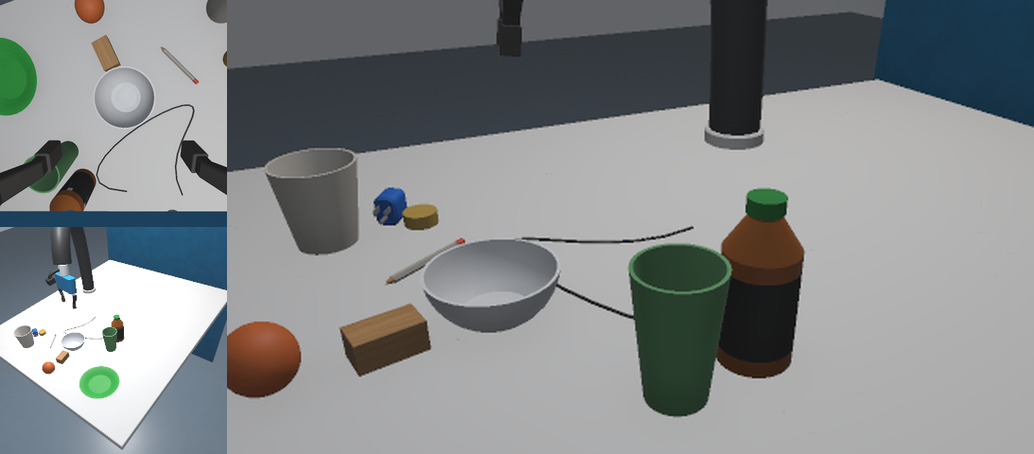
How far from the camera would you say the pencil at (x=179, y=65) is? 31.5 cm.
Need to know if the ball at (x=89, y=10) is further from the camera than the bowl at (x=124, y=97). No.
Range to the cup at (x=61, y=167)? 28.9 cm.
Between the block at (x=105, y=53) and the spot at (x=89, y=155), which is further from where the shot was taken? The spot at (x=89, y=155).
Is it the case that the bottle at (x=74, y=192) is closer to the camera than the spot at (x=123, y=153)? Yes.
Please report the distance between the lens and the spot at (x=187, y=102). 33.0 cm.
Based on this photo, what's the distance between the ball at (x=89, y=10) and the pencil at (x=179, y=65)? 20.0 cm.
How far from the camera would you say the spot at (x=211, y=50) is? 30.8 cm.
